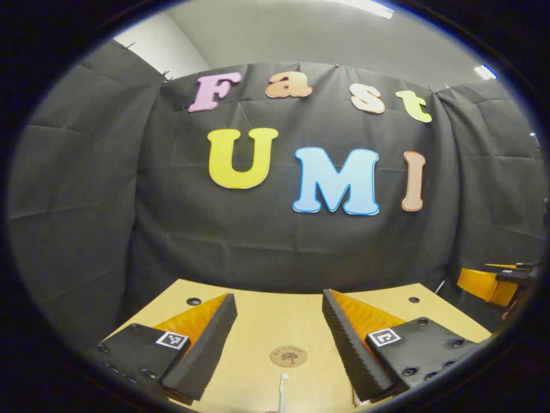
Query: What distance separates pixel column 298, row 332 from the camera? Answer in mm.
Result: Estimated at 503mm.
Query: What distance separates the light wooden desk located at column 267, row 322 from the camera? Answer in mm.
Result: Estimated at 568mm.
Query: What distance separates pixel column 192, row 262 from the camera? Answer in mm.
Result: Estimated at 946mm.
